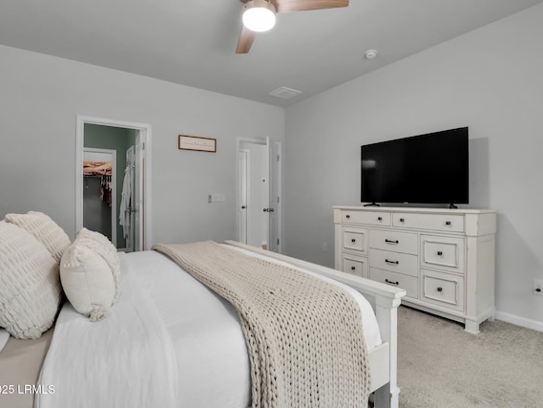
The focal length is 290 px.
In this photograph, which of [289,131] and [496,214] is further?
[289,131]

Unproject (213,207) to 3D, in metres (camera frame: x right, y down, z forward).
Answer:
(-0.83, 0.06, 4.17)

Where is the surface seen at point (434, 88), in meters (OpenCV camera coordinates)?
(1.66, -1.17, 2.85)

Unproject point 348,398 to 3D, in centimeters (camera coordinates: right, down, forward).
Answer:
(29, 73, 107)

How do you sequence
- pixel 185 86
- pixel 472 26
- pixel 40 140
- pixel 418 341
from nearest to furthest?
pixel 418 341
pixel 472 26
pixel 40 140
pixel 185 86

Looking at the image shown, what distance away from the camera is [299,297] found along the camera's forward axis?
3.78ft

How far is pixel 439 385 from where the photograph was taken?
1578mm

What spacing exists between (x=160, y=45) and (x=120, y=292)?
2576mm

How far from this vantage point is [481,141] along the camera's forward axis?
2.51m

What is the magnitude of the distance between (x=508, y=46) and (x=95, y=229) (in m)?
6.67

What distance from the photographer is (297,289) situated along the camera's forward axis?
4.11 feet

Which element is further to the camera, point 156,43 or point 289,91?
point 289,91

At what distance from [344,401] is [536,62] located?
2.86 metres

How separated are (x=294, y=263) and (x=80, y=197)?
2.77 m

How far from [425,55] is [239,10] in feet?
6.32

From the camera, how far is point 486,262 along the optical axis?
2.30 m

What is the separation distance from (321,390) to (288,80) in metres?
3.51

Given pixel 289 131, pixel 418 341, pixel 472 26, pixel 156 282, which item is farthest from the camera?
pixel 289 131

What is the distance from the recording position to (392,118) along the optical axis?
10.6 ft

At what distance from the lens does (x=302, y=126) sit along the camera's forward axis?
4510 millimetres

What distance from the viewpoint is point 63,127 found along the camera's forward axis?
3.23 metres

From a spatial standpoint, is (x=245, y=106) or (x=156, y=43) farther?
(x=245, y=106)

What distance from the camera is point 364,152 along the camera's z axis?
334 cm
